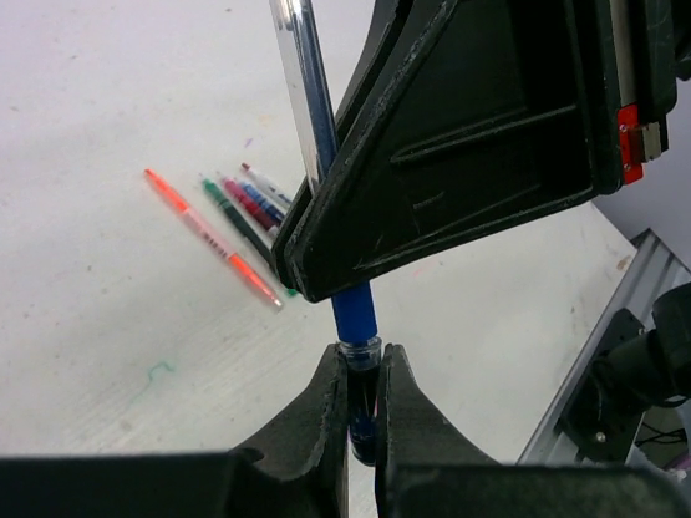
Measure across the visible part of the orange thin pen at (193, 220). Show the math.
Actual span ≈ 14.5 cm
Endpoints: (144, 170), (279, 306)
Span in pixels = √((279 − 144)² + (306 − 170)²) = 192 px
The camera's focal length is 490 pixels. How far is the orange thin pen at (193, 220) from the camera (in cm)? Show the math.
Distance = focal length × actual span / span in pixels = 490 × 14.5 / 192 = 37.0 cm
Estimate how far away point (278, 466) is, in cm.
6.5
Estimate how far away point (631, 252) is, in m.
0.66
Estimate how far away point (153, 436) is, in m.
0.28
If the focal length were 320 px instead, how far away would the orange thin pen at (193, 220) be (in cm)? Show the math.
Distance = focal length × actual span / span in pixels = 320 × 14.5 / 192 = 24.2 cm
